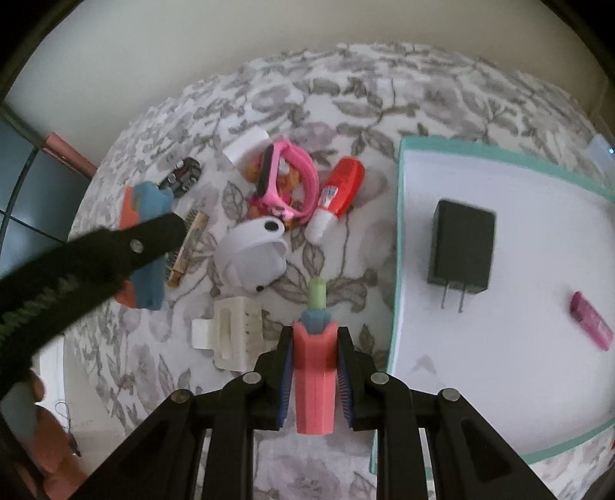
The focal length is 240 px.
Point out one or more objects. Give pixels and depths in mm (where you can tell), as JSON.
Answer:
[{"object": "pink stick", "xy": [590, 321]}, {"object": "teal-rimmed tray", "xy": [398, 231]}, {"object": "black charger", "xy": [461, 250], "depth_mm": 120}]

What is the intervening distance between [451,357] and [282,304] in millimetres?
127

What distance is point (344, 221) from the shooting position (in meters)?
0.18

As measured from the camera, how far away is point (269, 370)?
8.7 cm

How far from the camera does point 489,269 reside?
112mm

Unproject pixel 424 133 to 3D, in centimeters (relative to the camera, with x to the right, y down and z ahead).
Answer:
(10.8, -13.1, 17.9)

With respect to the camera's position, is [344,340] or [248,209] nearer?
[344,340]

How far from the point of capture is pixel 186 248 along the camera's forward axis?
0.692 feet

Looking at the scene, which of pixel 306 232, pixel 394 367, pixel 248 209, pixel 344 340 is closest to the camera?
pixel 344 340

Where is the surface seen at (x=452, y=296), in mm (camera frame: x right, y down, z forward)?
(95, 17, 139)

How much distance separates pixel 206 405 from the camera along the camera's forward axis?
67 mm

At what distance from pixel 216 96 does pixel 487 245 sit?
461 millimetres

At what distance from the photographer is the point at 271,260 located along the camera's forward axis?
0.581 feet

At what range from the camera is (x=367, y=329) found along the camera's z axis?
0.15 meters

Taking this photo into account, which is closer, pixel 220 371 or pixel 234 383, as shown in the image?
pixel 234 383

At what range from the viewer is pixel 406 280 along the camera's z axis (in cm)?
15.2

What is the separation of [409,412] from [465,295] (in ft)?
0.36

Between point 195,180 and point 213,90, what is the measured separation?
0.27 meters
